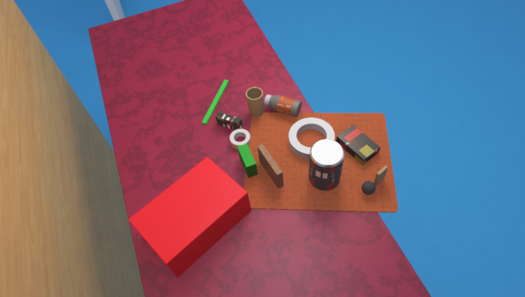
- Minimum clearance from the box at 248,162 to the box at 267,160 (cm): 1.7cm
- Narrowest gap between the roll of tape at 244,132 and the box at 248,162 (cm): 2.1cm
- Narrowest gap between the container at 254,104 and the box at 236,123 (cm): 3.7cm
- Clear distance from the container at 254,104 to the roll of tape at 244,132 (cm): 5.8cm
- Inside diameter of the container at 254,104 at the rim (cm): 3.9cm
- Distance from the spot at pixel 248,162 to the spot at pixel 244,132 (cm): 11.7cm
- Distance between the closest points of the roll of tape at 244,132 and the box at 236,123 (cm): 0.8cm
